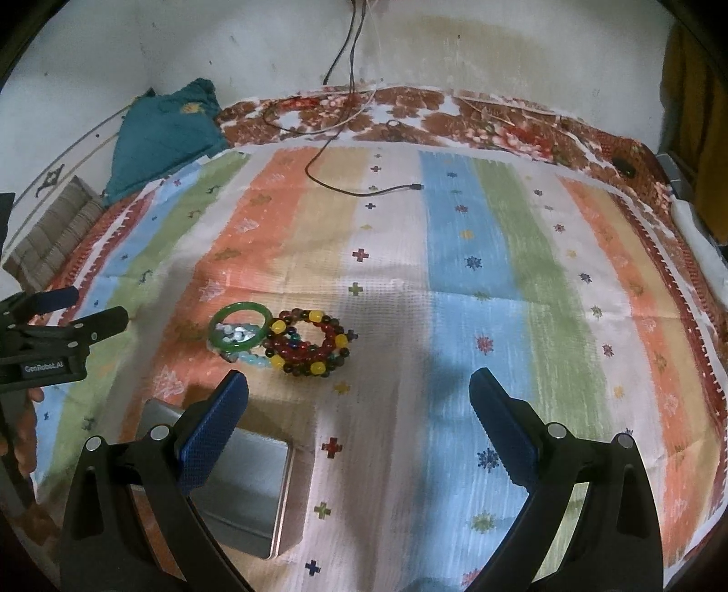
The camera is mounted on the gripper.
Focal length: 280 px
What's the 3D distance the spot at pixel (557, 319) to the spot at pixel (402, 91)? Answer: about 77.1 centimetres
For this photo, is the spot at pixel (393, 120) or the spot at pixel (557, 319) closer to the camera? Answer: the spot at pixel (557, 319)
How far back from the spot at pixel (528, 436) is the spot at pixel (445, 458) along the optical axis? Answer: about 13.6 centimetres
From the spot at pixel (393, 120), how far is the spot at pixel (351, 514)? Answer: about 77.9 centimetres
